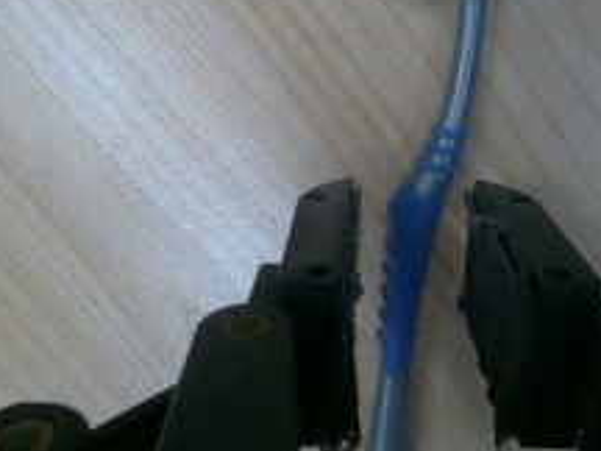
Measured from the camera, the farther of pixel (151, 26) and pixel (221, 321) is pixel (151, 26).
Along the camera's viewing axis, the blue toothbrush at pixel (429, 171) is 11.7 centimeters out.
Between pixel (488, 238) and pixel (374, 380), the greater distance from the camera belongs to pixel (374, 380).
The distance from the camera to pixel (321, 399) comes out to 8.0 centimeters.
The depth of pixel (521, 135) is 12.1 centimeters.
In this image, the depth of pixel (574, 405) is roughly 7.5 centimeters.
distance from the blue toothbrush at pixel (429, 171) to pixel (521, 135) is roughly 2.2 centimeters
Measured in 3D, the distance from pixel (151, 26) to pixel (321, 399) is 8.5 centimeters.
